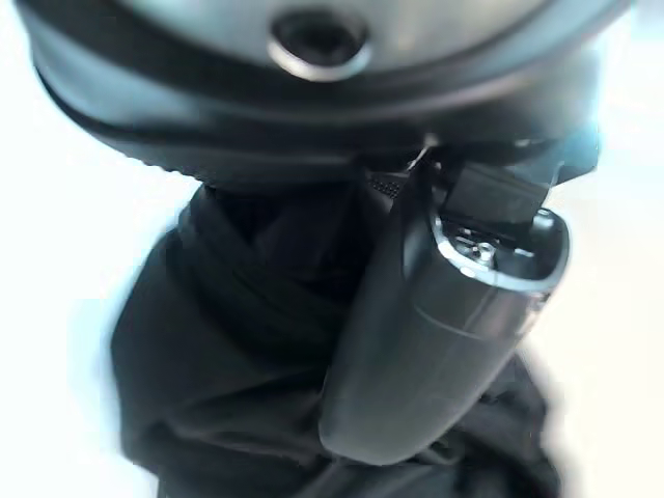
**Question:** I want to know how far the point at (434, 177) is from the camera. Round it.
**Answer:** Roughly 6 centimetres.

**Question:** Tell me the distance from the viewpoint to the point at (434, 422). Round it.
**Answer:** Roughly 7 centimetres.

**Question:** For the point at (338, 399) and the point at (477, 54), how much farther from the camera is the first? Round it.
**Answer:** Roughly 3 centimetres.

